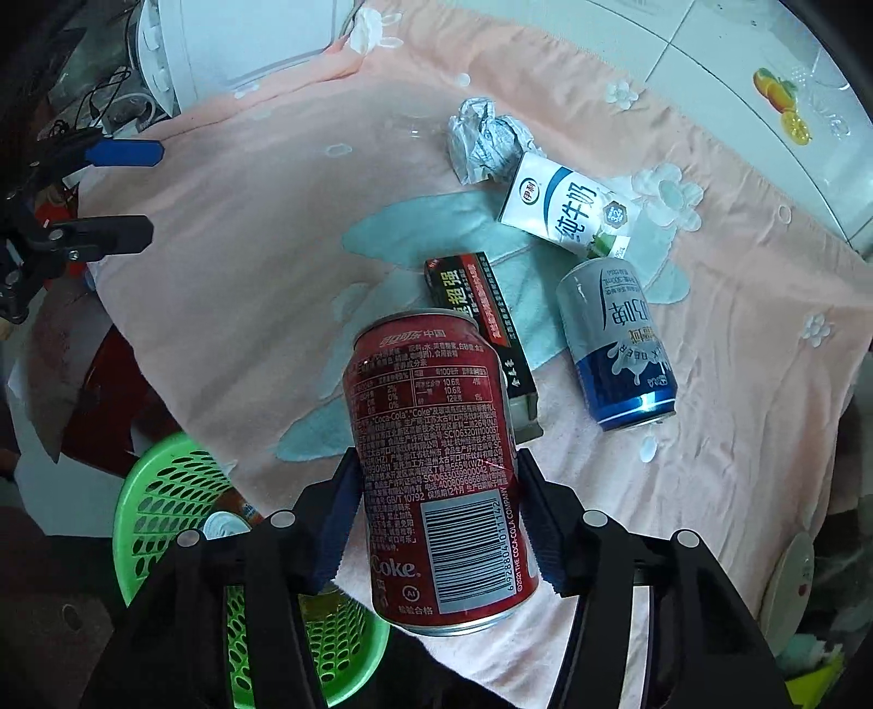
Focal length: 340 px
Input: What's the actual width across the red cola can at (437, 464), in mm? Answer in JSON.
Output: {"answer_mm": 49}
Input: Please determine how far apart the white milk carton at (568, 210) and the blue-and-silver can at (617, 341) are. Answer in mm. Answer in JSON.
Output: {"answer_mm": 115}
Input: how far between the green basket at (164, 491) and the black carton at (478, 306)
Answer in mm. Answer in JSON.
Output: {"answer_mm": 338}
